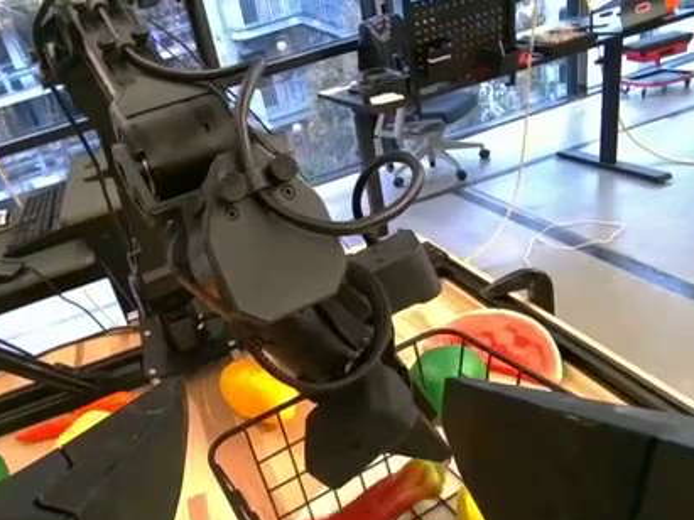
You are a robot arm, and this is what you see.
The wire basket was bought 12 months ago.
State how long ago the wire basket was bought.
The wire basket was bought 12 months ago.
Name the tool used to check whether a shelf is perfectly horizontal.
A spirit level
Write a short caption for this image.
Robot arm working above a produce basket
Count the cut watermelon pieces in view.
There is one cut watermelon piece.
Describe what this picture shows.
A black robot arm reaches over a wire basket on a wooden tabletop with colourful produce-like items, in a room with large windows.
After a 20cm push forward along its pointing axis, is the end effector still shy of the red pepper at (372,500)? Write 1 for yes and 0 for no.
1
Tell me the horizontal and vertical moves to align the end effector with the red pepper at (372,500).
right 7.0cm, then down 24.4cm
